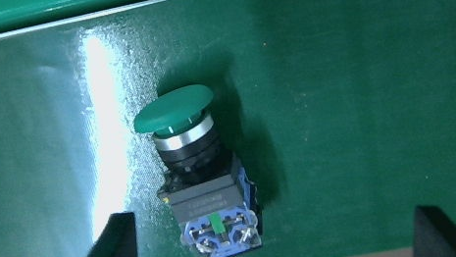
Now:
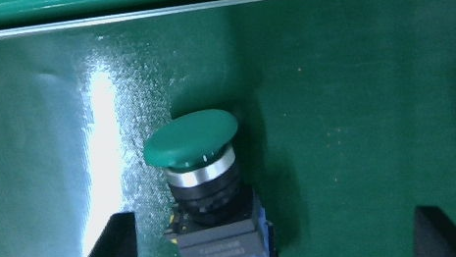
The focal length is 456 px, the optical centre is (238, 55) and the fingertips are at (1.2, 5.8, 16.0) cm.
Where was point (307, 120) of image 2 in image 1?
[276, 88]
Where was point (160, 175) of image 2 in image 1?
[152, 147]
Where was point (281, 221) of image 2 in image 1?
[262, 181]
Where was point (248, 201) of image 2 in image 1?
[228, 160]
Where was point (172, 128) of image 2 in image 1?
[157, 103]
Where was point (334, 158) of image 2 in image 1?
[303, 120]
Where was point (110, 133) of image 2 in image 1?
[106, 115]
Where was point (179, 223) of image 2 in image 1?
[170, 184]
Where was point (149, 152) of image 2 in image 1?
[138, 122]
